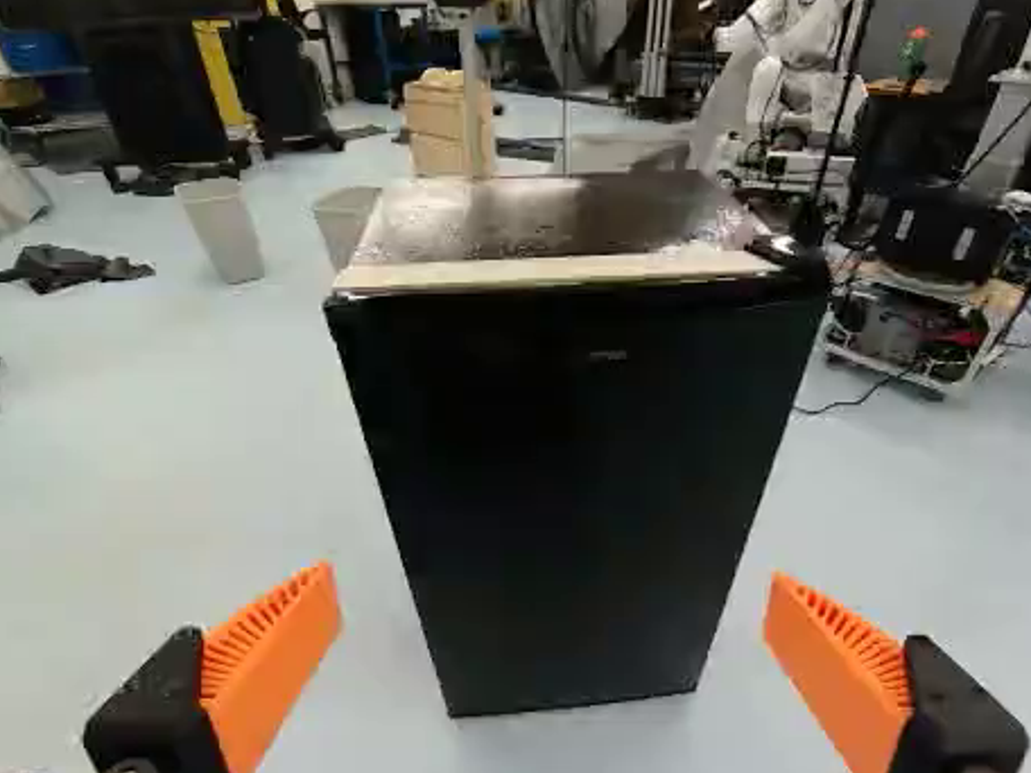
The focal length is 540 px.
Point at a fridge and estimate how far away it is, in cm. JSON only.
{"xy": [570, 489], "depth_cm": 64.2}
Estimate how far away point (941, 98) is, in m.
2.185
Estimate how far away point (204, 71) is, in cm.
361.7
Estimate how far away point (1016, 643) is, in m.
1.120
